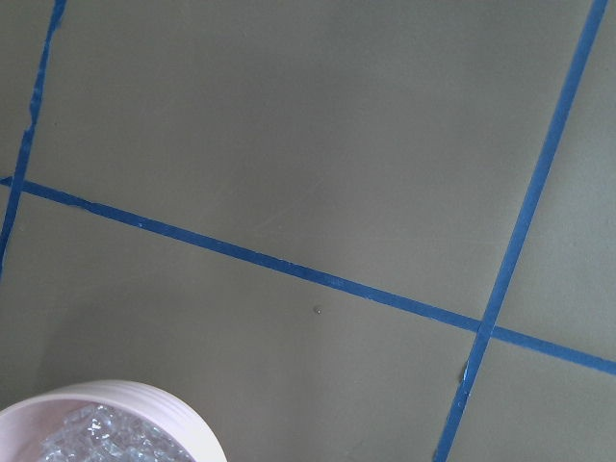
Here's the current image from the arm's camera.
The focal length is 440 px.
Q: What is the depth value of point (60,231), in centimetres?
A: 37.4 cm.
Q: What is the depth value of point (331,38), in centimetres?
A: 34.2 cm.
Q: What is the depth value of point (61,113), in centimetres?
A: 36.6 cm.
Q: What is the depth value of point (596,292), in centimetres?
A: 33.8 cm.
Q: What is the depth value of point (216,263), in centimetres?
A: 36.4 cm.
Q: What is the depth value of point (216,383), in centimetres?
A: 37.1 cm.
